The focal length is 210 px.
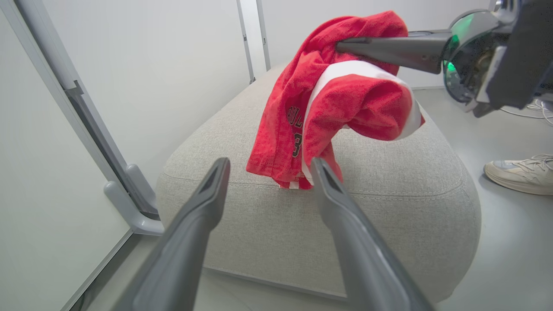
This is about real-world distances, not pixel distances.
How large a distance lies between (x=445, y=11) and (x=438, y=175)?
49.53 inches

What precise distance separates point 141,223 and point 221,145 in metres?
0.448

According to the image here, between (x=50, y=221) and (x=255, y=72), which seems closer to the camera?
(x=50, y=221)

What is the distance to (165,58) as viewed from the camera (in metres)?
0.742

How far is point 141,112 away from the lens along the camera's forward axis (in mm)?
655

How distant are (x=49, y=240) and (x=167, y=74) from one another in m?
0.578

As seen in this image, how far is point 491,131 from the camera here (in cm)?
87.7

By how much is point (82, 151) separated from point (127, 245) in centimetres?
34.8

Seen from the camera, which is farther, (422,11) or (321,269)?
(422,11)

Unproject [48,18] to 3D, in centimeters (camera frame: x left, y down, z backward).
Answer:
(49.0, -28.1, -41.4)

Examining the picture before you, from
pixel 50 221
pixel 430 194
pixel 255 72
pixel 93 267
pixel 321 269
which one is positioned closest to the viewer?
pixel 430 194

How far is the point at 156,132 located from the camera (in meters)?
0.712

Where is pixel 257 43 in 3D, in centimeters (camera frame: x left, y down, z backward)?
(12.5, -71.1, -141.0)

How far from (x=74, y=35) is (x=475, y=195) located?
834 millimetres

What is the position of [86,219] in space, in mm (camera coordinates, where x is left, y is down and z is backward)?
(472, 175, -500)

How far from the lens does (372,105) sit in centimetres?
12.9

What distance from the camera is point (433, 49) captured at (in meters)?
0.139

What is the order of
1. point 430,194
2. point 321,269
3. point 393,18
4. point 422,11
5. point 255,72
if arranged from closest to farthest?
point 393,18, point 430,194, point 321,269, point 422,11, point 255,72

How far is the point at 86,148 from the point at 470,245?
774 mm

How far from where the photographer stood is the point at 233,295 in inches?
19.63

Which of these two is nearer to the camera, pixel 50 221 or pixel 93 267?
pixel 50 221

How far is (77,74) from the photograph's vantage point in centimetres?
48.0

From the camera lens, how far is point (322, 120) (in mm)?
136
